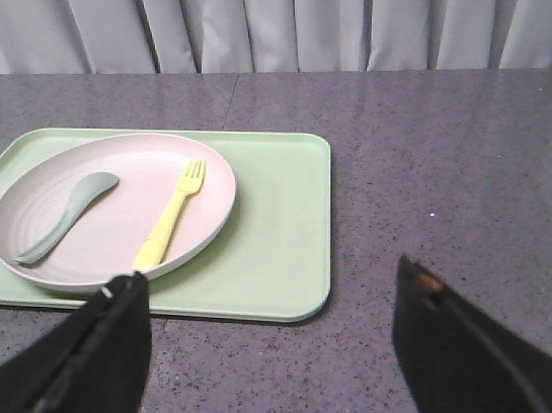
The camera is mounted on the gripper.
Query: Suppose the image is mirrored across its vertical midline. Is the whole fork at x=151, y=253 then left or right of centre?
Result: right
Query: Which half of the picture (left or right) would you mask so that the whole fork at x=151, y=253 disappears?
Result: left
